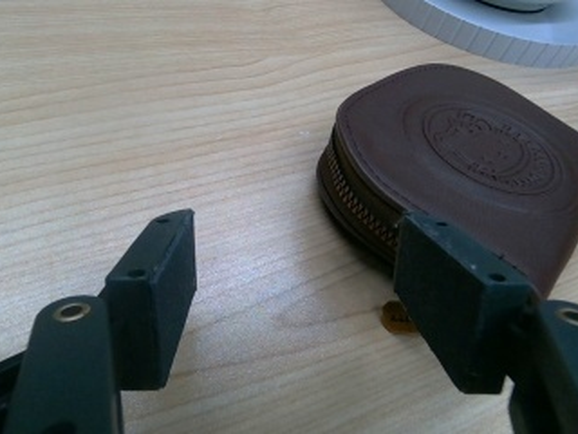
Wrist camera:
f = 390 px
What's the camera's distance to the spot at pixel [392, 141], in centimeters? I'd say 13.2 cm.
Check the photo: how much farther is the spot at pixel [504, 163] than the spot at pixel [391, 413], in centimeters? The gap is 2.6 cm.
Work out how far the pouch @ [470, 163] is from the camera's viewpoint. Answer in centimeters. Looks like 13.4 cm.
The spot at pixel [0, 100] or the spot at pixel [353, 322]: which one is nearer the camera? The spot at pixel [353, 322] is nearer.
